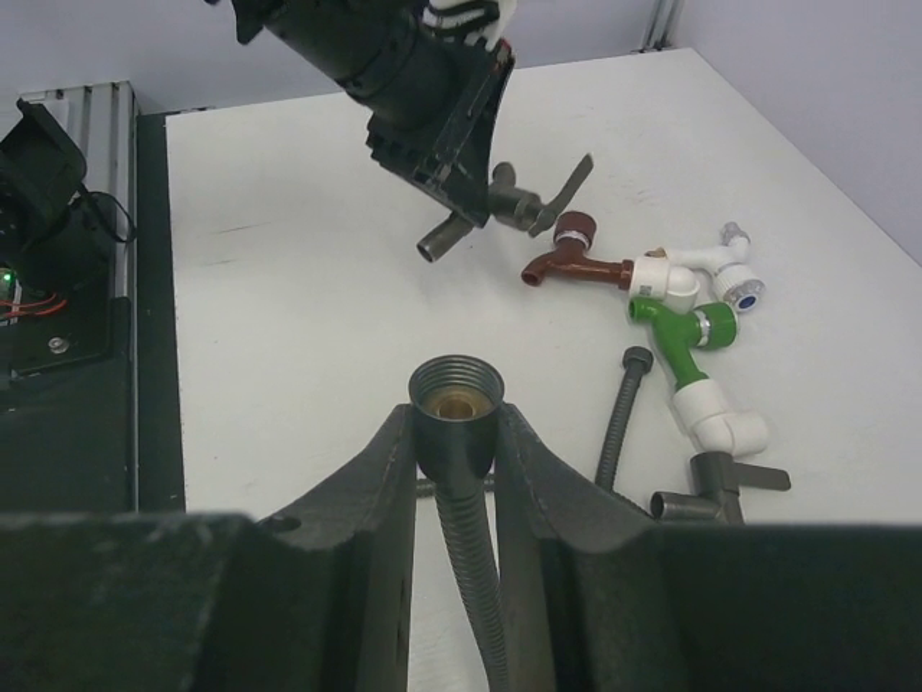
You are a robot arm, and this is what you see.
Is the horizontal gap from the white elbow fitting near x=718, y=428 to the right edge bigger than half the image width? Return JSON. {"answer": "no"}
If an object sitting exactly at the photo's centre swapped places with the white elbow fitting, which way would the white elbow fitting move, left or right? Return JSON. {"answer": "left"}
